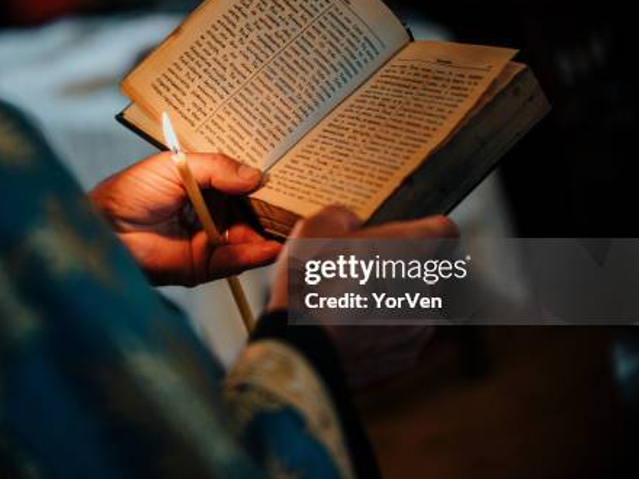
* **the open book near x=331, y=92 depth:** 67.4 cm.
